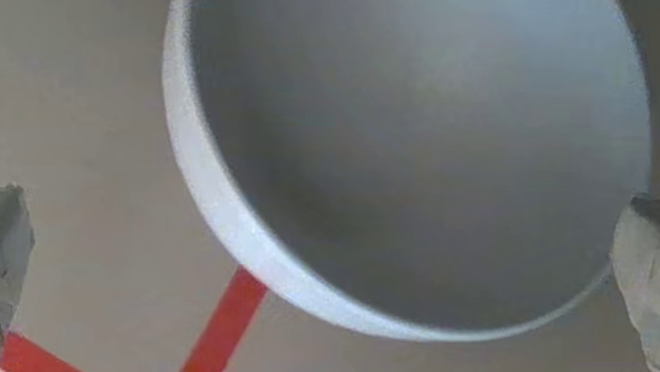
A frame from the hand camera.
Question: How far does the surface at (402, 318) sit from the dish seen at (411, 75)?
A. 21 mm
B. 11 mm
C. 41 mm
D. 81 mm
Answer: D

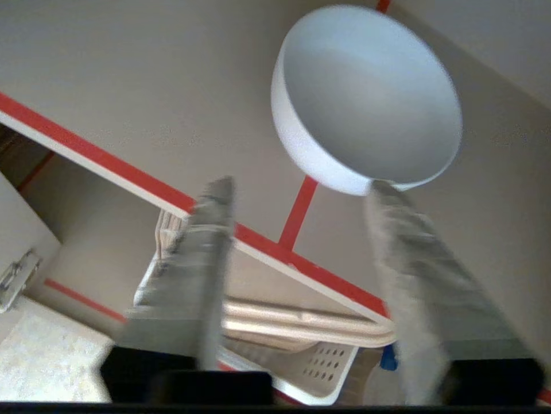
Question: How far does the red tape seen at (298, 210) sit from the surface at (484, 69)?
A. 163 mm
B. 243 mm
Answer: B

